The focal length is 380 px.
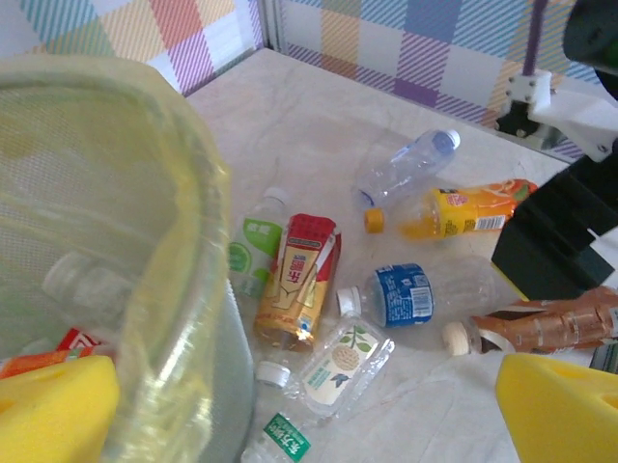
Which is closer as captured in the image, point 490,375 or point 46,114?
point 46,114

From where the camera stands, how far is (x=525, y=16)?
0.532m

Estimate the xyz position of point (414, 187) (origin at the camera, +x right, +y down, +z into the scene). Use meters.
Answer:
(0.147, -0.060, 0.502)

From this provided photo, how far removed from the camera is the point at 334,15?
71.5 centimetres

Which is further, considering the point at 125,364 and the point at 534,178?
the point at 534,178

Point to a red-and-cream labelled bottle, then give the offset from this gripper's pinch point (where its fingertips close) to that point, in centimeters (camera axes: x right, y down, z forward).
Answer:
(294, 288), offset (-0.9, 2.0, 27.9)

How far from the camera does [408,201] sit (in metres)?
0.513

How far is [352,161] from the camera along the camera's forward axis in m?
0.568

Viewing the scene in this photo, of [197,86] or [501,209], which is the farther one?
[197,86]

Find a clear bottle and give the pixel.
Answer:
(77,281)

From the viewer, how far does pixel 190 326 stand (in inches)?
4.96

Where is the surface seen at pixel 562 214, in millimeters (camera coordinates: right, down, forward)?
(156, -11, 226)

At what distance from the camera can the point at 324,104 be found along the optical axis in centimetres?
65.8

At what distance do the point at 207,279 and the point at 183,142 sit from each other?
0.265 feet

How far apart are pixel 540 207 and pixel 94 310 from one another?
0.321 m

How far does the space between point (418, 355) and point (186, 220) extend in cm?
31.9

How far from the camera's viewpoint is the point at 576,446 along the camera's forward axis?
68 millimetres

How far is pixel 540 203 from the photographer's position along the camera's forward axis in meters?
0.230

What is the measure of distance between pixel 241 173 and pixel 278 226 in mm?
168
